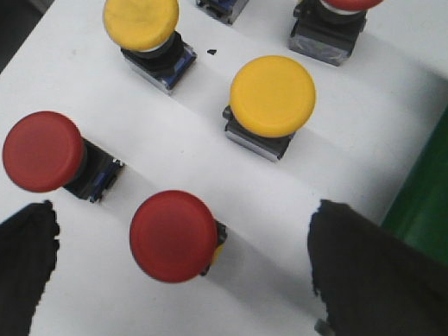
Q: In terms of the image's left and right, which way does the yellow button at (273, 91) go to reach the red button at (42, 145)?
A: left
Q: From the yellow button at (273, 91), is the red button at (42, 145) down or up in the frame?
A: down
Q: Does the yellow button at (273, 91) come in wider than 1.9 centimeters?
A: yes
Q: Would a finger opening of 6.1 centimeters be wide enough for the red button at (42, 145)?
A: yes
